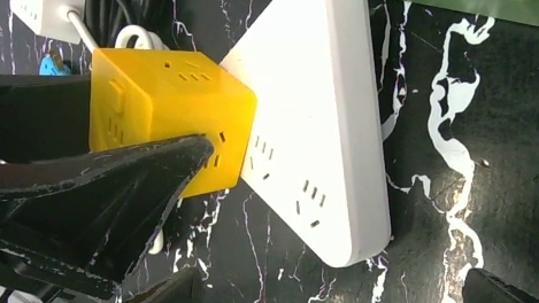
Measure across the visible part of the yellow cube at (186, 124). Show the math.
Physical span ≈ 8.1 cm
Edges: (90, 112), (250, 132)
Apparent span = √((250 - 90)² + (132 - 112)²) = 161 px
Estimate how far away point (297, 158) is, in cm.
21.9
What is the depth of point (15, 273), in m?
0.18
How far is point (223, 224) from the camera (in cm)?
32.1
